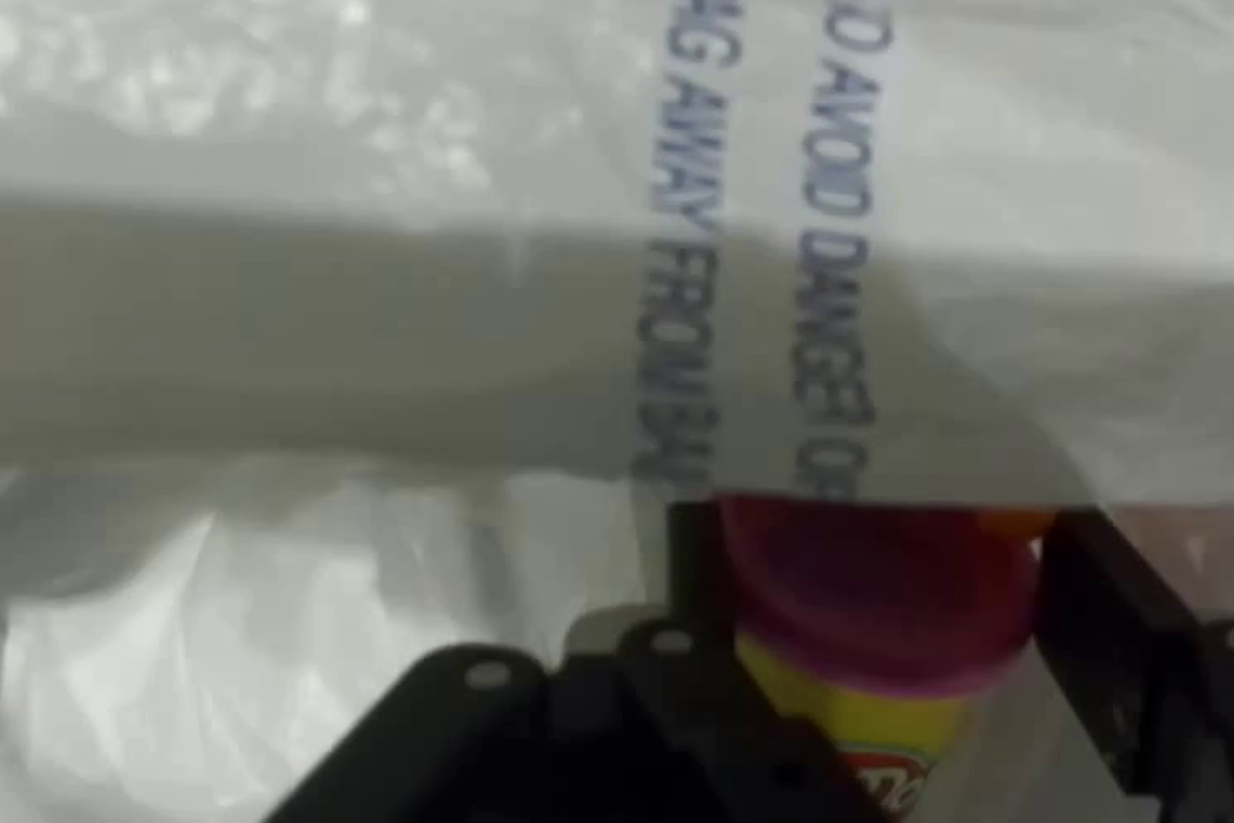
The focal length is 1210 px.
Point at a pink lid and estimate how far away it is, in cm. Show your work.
Position in the image: (886, 587)
Edges: (742, 591), (1030, 608)
Apparent span = sqrt((1030 - 742)**2 + (608 - 591)**2) = 289 px
Actual span ~ 3.7 cm
Distance = focal length * actual span / apparent span = 1210 * 3.7 / 289 = 15.5 cm
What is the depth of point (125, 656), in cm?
21.6
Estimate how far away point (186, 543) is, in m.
0.211
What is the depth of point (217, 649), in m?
0.215
